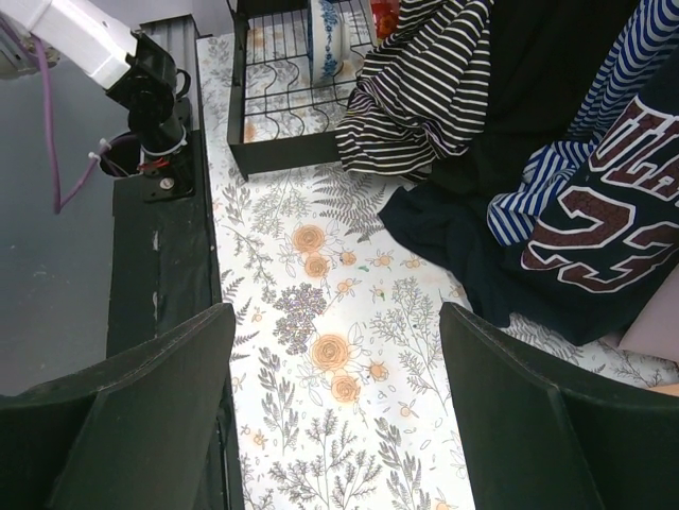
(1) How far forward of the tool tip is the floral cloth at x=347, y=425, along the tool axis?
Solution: 58 mm
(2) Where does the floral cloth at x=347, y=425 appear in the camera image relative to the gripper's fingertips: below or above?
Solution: Below
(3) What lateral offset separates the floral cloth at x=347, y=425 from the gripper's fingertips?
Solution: Right: 9 mm
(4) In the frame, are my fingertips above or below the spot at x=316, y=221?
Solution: Below
